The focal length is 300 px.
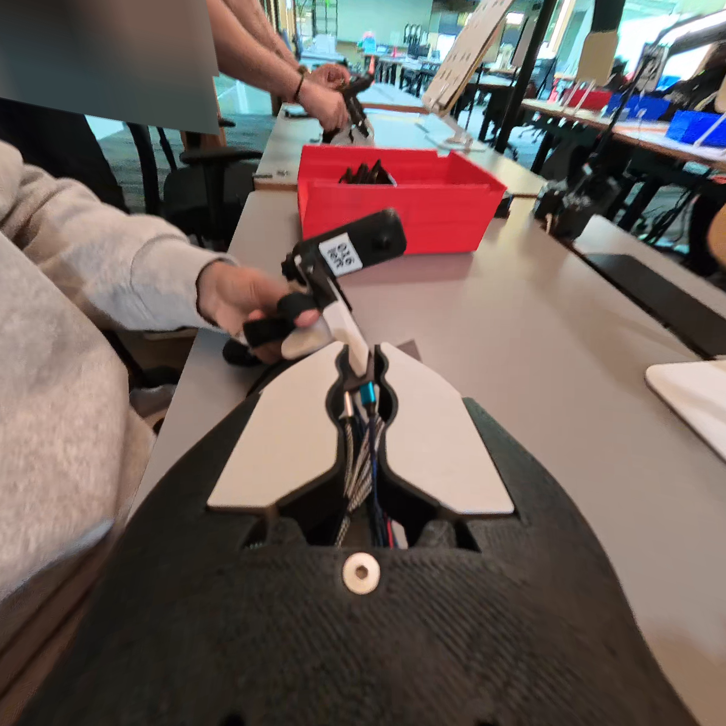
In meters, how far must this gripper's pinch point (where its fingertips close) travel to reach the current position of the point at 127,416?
0.260

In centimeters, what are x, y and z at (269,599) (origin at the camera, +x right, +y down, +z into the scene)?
(-1.4, 3.7, 4.7)

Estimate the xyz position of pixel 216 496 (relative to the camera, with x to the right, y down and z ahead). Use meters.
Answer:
(-0.032, 0.029, 0.066)

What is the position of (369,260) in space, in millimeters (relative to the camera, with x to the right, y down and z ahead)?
(7, -104, 308)

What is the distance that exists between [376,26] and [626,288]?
680.5cm

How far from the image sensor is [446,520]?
0.064 m

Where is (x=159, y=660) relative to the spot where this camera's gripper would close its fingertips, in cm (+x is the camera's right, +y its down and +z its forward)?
(-2.7, 4.7, -10.4)

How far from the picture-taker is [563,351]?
354mm

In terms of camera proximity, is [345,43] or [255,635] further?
[345,43]

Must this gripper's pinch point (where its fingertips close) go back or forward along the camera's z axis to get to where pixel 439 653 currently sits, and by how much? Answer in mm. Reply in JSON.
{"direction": "back", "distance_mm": 103}

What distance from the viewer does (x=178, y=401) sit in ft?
0.892

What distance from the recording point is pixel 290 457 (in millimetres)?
75

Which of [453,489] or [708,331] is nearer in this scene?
[453,489]

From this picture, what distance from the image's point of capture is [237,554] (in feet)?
0.172

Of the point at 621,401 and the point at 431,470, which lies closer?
the point at 431,470

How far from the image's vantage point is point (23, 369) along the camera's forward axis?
8.29 inches

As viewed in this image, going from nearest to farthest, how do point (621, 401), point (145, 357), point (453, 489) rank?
point (453, 489) < point (621, 401) < point (145, 357)

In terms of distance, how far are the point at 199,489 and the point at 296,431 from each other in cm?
2.6

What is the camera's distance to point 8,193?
272 mm

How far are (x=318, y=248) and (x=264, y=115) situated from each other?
6151 millimetres

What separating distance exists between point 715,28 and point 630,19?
482.4cm

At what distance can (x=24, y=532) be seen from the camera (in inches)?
6.74

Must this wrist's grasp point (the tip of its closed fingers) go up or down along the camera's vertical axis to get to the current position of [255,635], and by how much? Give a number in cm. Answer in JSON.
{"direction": "down", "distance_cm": 4.6}

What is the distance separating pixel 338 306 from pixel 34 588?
0.248 m

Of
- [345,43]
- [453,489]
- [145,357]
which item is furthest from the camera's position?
[345,43]

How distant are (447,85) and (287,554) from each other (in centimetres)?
129.8

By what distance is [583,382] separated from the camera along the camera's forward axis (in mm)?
321
